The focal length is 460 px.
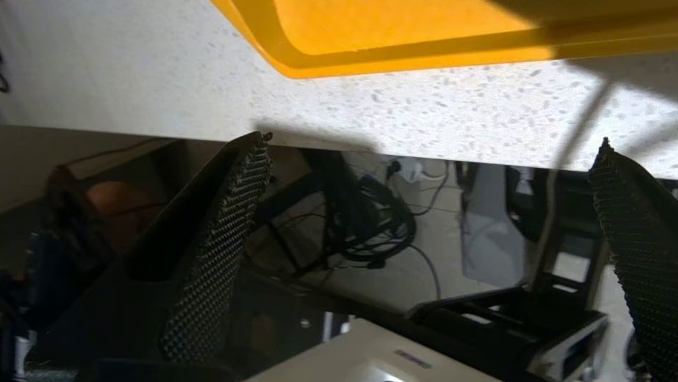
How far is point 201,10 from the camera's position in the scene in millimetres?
322

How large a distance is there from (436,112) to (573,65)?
0.241 ft

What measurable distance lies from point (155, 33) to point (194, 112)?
0.218 feet

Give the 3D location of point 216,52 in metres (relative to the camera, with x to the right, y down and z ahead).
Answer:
(-0.085, -0.097, 0.336)

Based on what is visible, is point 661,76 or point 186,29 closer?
point 661,76

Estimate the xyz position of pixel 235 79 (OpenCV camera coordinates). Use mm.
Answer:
(-72, -79, 338)

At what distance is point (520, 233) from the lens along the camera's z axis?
0.907m

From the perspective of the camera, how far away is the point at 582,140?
193 mm

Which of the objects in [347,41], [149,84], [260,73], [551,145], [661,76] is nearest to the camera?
[661,76]

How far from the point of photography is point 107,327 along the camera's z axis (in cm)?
7.3

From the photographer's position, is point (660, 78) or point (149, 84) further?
point (149, 84)

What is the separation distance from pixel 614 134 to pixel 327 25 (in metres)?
0.156

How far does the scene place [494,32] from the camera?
19.4 cm

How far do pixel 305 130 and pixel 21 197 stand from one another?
209.9 cm

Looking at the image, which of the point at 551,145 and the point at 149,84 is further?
the point at 149,84

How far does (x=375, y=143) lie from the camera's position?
279 millimetres

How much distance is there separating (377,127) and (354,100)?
0.068 ft

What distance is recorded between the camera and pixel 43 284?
0.516 metres

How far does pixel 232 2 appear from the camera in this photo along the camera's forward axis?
0.925ft

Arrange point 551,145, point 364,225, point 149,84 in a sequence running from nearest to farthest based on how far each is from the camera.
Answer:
point 551,145
point 149,84
point 364,225

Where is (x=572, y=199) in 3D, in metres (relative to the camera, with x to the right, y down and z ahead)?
(0.423, 0.015, 0.805)

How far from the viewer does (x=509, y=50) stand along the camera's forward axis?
0.595 ft

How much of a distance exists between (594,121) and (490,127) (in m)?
0.049
